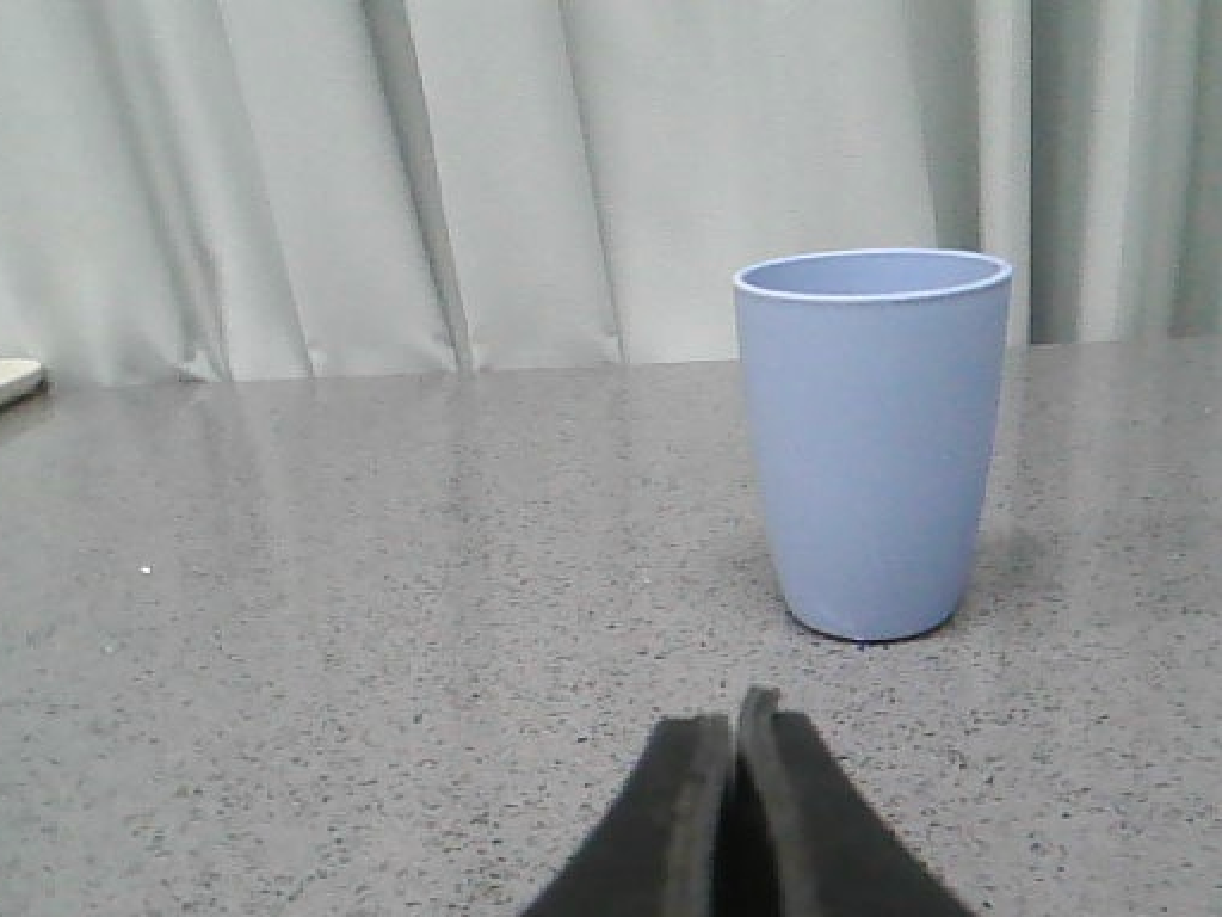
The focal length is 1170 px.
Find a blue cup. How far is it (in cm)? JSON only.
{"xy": [867, 347], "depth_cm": 30.2}
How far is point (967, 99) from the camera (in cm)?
61.6
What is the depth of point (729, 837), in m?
0.100
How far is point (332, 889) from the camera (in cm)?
25.4
